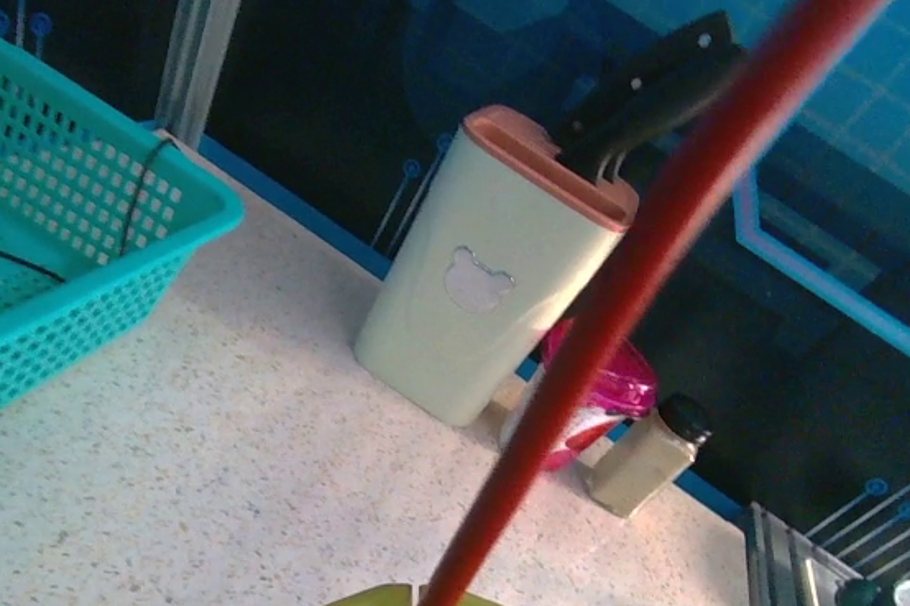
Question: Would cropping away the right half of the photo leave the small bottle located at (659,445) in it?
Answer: No

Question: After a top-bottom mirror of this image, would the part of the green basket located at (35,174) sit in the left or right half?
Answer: Left

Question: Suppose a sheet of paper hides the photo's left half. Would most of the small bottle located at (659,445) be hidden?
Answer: No

